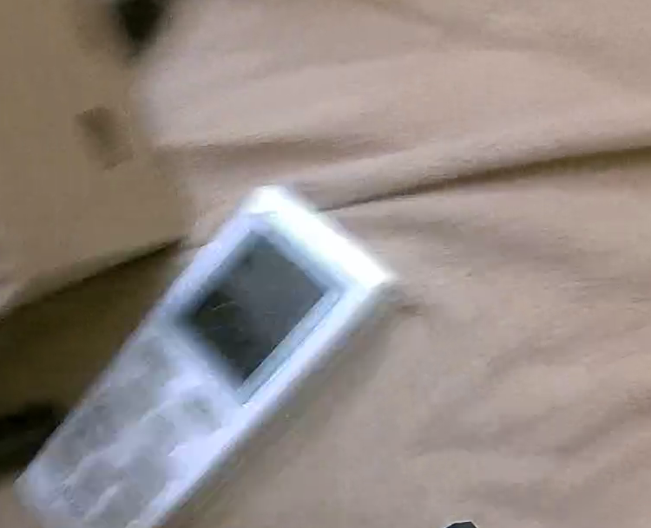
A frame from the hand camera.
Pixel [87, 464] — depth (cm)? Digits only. 13
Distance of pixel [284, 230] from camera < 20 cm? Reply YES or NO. YES
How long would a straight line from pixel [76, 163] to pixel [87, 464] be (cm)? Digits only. 8
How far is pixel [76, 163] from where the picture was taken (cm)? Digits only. 10
